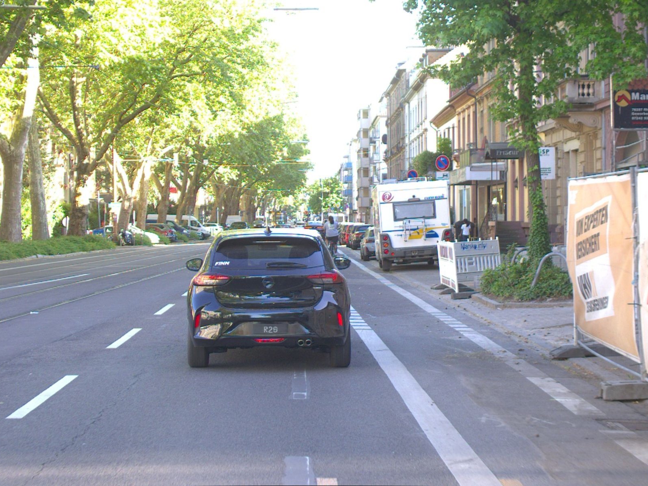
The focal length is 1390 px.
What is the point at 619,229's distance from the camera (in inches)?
519

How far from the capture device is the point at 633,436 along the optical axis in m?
10.3

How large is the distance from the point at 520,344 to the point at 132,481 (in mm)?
10196

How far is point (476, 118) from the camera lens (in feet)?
258

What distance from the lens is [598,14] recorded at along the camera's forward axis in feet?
78.8

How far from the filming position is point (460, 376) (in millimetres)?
14074

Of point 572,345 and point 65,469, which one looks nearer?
point 65,469

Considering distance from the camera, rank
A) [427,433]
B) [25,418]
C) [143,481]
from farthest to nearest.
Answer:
[25,418]
[427,433]
[143,481]

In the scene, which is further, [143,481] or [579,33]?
[579,33]

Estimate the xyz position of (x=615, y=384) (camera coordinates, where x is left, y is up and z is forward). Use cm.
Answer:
(-284, -137, 1358)

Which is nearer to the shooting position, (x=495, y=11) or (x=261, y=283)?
(x=261, y=283)

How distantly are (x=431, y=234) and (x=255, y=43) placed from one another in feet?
109

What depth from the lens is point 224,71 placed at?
237 feet

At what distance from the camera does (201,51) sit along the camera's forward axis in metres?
73.0

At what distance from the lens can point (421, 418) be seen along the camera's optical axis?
1095cm

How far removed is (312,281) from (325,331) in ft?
1.97

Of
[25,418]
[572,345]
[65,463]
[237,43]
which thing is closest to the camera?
[65,463]

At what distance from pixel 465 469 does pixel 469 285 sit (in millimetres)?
19136

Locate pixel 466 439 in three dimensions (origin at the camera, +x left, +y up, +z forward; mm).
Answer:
(-1016, -1396, 9935)

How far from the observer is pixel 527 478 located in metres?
8.38

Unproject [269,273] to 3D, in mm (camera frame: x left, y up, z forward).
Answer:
(531, -302, 13600)

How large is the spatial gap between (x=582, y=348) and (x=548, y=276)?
8.80 meters

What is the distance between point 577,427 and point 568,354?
4982 mm
